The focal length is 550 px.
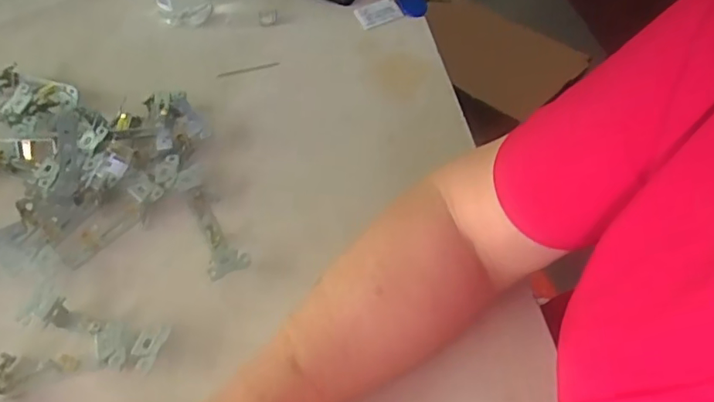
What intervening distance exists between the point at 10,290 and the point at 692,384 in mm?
438

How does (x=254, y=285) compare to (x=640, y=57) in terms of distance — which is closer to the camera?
(x=640, y=57)

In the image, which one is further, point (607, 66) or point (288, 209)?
point (288, 209)

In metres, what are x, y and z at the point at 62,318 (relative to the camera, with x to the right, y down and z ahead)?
(-0.213, 0.085, 0.403)

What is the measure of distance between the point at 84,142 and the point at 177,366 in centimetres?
21.4

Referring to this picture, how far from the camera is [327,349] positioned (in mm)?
340

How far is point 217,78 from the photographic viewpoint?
56.0 cm

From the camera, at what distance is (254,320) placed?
1.366 ft

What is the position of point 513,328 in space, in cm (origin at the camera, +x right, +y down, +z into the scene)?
(11.7, 9.5, 41.1)

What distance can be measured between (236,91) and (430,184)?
25.5 cm

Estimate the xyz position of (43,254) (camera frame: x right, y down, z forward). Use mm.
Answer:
(-236, 40, 419)

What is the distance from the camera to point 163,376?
388 millimetres

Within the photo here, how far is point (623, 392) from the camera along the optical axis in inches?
10.48

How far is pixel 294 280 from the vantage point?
44.4 cm

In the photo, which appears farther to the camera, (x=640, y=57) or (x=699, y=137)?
(x=640, y=57)

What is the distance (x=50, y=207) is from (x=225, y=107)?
18.1 centimetres

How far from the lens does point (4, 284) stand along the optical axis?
41.4cm

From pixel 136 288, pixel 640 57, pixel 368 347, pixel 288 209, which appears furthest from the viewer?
pixel 288 209

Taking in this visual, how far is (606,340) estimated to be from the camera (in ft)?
0.901

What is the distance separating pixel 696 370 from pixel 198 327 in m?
0.314

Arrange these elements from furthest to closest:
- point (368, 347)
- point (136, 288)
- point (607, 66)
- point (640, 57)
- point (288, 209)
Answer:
point (288, 209) → point (136, 288) → point (368, 347) → point (607, 66) → point (640, 57)

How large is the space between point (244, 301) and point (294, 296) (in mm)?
39

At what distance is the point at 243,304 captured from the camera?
428 mm
